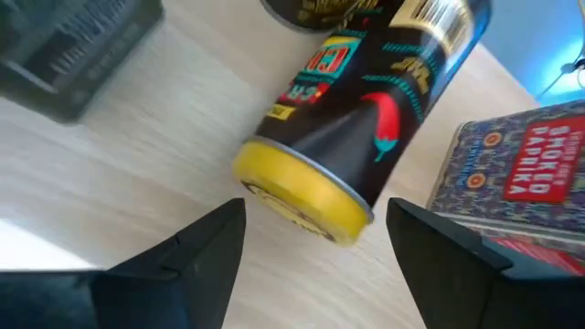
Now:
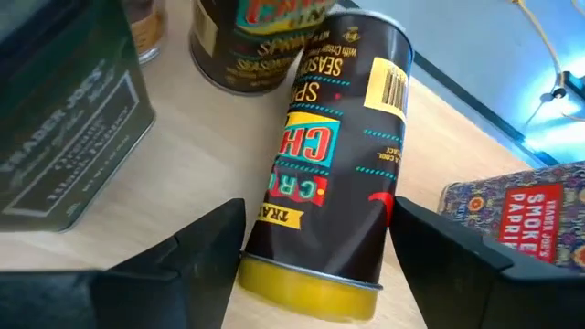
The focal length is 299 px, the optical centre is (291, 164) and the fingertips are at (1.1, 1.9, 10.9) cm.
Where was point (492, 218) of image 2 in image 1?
[508, 152]
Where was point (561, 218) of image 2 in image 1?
[583, 148]
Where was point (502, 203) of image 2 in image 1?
[521, 137]
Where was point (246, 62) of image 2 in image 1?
out of view
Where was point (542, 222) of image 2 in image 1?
[563, 153]
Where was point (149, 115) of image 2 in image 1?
[156, 10]
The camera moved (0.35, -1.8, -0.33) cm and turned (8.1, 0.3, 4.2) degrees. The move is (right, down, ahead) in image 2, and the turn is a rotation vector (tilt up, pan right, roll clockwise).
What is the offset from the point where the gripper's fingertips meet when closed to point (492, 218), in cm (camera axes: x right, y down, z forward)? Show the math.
Match in image 1: (508, 152)
Lens distortion: small
Without the rotation = (508, 152) rotated by (-8.1, -0.3, -4.2) degrees = (506, 178)
Parallax in y = 178 - 218 = -40 px
Pixels from centre = 178 - 164 = 14 px
Depth = (focal length * move down - pixels from centre * move ahead) / parallax = (299 * (-1.8) - 14 * (-0.33)) / (-40) = (-538.2 - (-4.62)) / (-40) = -533.58 / (-40) = 13.3 cm
Right of the camera = (x - centre x) * depth / focal length = (492 - 291) * 13.3 / 299 = 8.9 cm
Down from the camera = (y - centre y) * depth / focal length = (218 - 164) * 13.3 / 299 = 2.4 cm
Offset = (right, down, depth) - fingertips = (8.9, 2.4, 13.3) - (1.1, 1.9, 10.9) = (7.8, 0.5, 2.4) cm
If I closed now, would that point be between the fingertips? no
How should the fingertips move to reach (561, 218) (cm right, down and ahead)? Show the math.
Match in image 1: (583, 148)
Lens distortion: small
Without the rotation = (583, 148) rotated by (-8.1, -0.3, -4.2) degrees = (579, 169)
Parallax in y = 169 - 218 = -49 px
Pixels from centre = 169 - 164 = 5 px
Depth = (focal length * move down - pixels from centre * move ahead) / parallax = (299 * (-1.8) - 5 * (-0.33)) / (-49) = (-538.2 - (-1.65)) / (-49) = -536.55 / (-49) = 10.9 cm
Right of the camera ~ 10.0 cm
Down from the camera ~ 2.0 cm
Offset = (right, down, depth) - fingertips = (10.0, 2.0, 10.9) - (1.1, 1.9, 10.9) = (8.9, 0.1, 0.0) cm
If I closed now, would that point be between the fingertips? no
